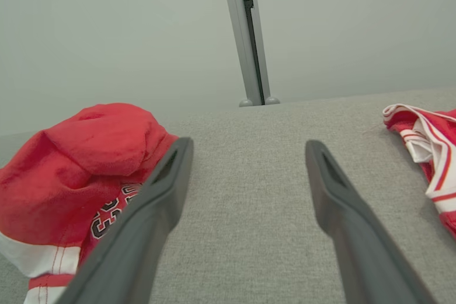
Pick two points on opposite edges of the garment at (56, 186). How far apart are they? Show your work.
Physical size ≈ 16.3 cm
Endpoints: (5, 256), (119, 103)
Size in the image = sqrt((119 - 5)^2 + (256 - 103)^2) = 191 px
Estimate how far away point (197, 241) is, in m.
0.236
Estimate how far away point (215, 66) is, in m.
0.720
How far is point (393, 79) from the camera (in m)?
0.675
